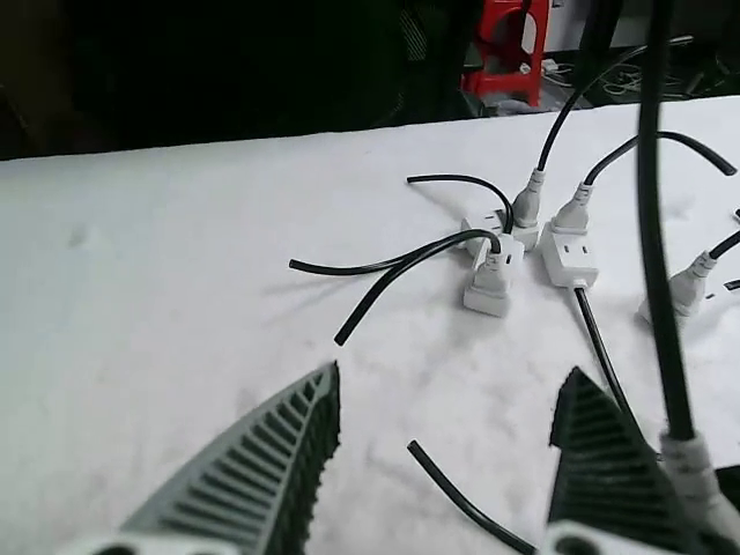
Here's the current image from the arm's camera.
Query: Nearer to camera: the point at 71,332, or the point at 187,199?
[A] the point at 187,199
[B] the point at 71,332
Result: B
Query: What's the z-distance of the point at 638,385 from the camera?
[A] 30 millimeters
[B] 64 millimeters
[C] 135 millimeters
[D] 287 millimeters
Result: D
Query: how far between the point at 638,385 and the point at 423,109
[A] 868 millimeters
[B] 470 millimeters
Result: B
Query: If I'm looking through this camera, how far away is the point at 547,466?
[A] 1683 millimeters
[B] 898 millimeters
[C] 479 millimeters
[D] 256 millimeters
Result: D
Query: Can you tell how far the point at 423,109 is from the camera?
[A] 1718 millimeters
[B] 2771 millimeters
[C] 660 millimeters
[D] 1065 millimeters
Result: C
Query: Is the point at 273,256 more in the foreground than the point at 86,480?
[A] No
[B] Yes
Result: A
Query: Measure the straight-line distance from the point at 273,256 to the point at 187,199.
[A] 198 millimeters
[B] 108 millimeters
Result: B
